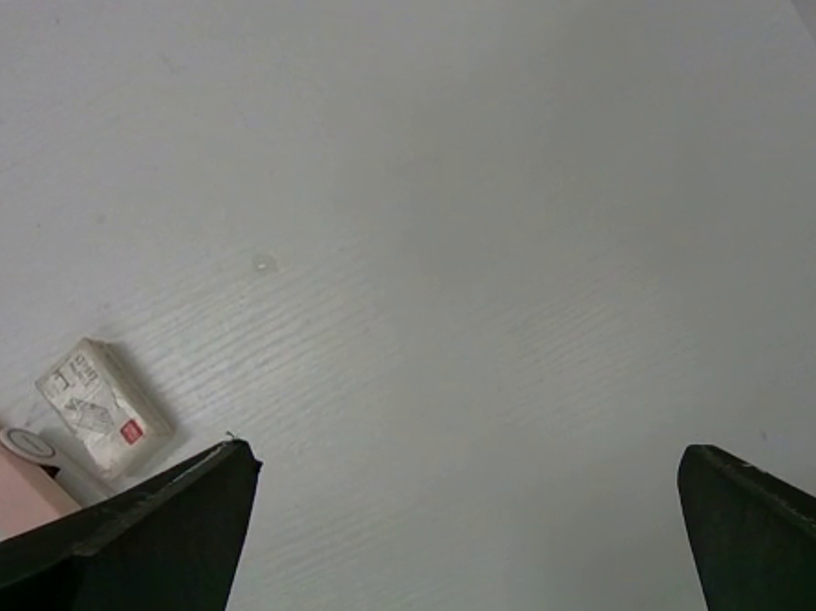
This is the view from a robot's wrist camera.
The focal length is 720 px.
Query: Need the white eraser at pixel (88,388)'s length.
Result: 55mm
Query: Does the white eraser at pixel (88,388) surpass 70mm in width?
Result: No
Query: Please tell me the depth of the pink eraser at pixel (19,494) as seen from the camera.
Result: 280mm
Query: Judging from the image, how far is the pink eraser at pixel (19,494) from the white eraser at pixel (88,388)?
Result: 49mm
